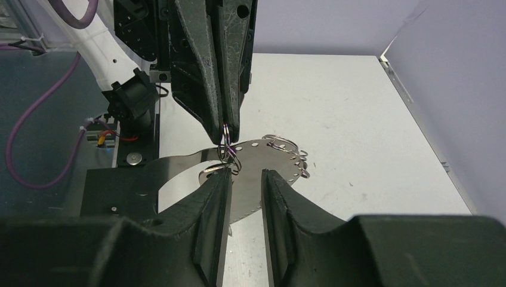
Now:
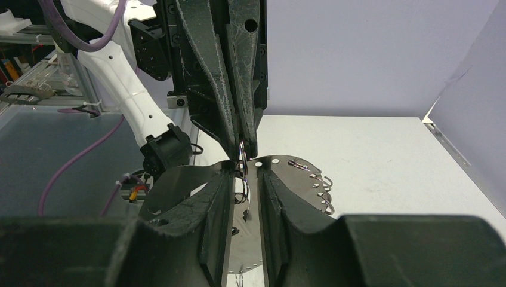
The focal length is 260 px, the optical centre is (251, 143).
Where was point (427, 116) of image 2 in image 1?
[383, 55]
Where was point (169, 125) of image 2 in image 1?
[135, 71]
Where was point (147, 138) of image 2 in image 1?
[113, 85]
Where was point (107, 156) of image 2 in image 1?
[64, 100]
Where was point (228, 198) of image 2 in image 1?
moved
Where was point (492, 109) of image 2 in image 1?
[438, 50]
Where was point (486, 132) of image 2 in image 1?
[430, 72]
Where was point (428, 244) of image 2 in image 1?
on the gripper
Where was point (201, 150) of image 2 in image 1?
[166, 93]
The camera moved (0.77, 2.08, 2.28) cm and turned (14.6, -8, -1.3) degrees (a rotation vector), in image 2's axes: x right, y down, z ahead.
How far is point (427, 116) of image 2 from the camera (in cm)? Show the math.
Same point in image 1: (383, 55)
Lens distortion: small
With the camera's turn undone = (383, 55) rotated by (-14.6, 8, 1.3) degrees = (425, 124)
Parallax in y = 124 - 116 = 8 px, too small to triangulate
Estimated depth ≈ 86.0 cm
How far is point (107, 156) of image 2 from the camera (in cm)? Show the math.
Same point in image 1: (64, 100)
Lens distortion: small
With the camera's turn undone = (64, 100) rotated by (-14.6, 8, 1.3) degrees = (116, 164)
Parallax in x = 116 - 107 = 9 px, too small to triangulate
Estimated depth ≈ 62.5 cm
